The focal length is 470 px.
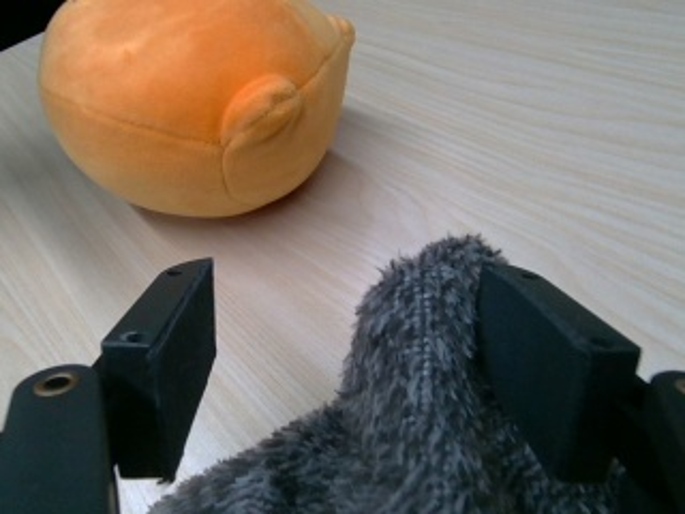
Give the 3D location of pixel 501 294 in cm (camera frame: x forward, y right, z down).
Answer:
(8.8, 2.9, 0.7)

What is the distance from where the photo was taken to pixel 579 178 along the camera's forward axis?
0.22 metres

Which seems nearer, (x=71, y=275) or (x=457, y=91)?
(x=71, y=275)

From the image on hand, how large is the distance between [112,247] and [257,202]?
0.09m

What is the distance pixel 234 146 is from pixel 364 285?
0.08 m

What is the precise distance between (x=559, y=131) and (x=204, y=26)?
0.597ft

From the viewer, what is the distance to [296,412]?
164 millimetres

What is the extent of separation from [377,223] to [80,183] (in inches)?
7.52

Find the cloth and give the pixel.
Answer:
(414, 375)

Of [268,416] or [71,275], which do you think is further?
[71,275]

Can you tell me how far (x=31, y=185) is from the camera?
11.15 inches

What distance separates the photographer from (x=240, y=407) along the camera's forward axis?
0.17 metres

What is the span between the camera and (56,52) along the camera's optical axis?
0.568 ft

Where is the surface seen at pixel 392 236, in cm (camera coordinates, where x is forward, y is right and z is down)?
(21.4, 2.2, -0.9)

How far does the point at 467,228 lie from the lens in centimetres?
21.1

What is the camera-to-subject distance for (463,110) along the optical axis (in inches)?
10.71

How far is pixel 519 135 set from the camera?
250 millimetres

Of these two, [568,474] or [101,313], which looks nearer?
[568,474]
